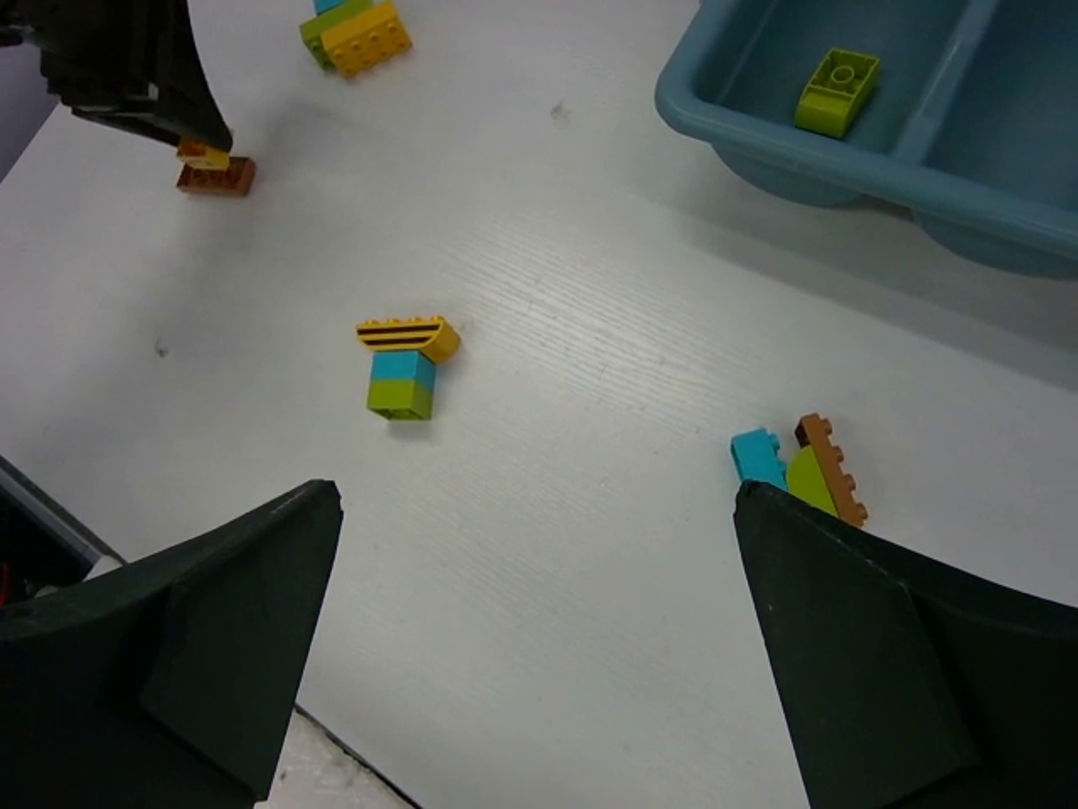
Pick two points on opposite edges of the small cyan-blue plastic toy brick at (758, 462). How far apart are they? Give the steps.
Actual span ≈ 2.2 cm
Edges: (736, 469), (776, 458)
Span in pixels = √((776 − 736)² + (469 − 458)²) = 41 px
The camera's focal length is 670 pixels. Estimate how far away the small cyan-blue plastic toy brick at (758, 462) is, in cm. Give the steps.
Distance = focal length × actual span ÷ span in pixels = 670 × 2.2 ÷ 41 = 36.0 cm
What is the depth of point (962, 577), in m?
0.088
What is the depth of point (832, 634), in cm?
9.9
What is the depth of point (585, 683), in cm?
37.4
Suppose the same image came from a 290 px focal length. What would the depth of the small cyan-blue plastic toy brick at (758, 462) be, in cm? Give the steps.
Distance = focal length × actual span ÷ span in pixels = 290 × 2.2 ÷ 41 = 15.6 cm
